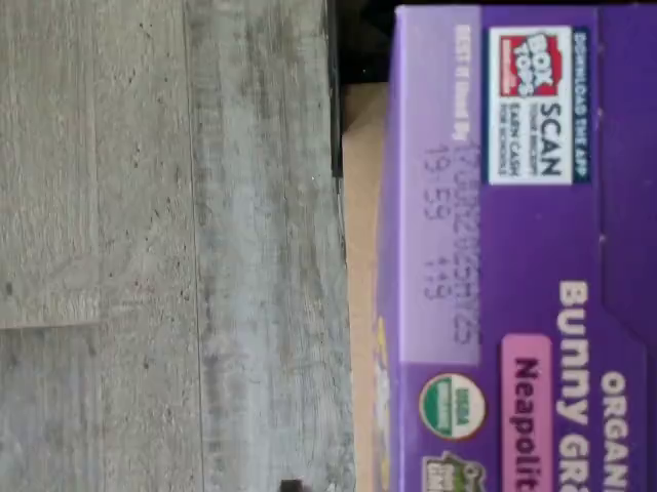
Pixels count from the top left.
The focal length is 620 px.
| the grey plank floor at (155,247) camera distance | 369 mm |
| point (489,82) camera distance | 97 mm |
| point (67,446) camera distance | 360 mm |
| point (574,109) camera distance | 96 mm |
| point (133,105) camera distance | 374 mm |
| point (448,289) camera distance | 96 mm |
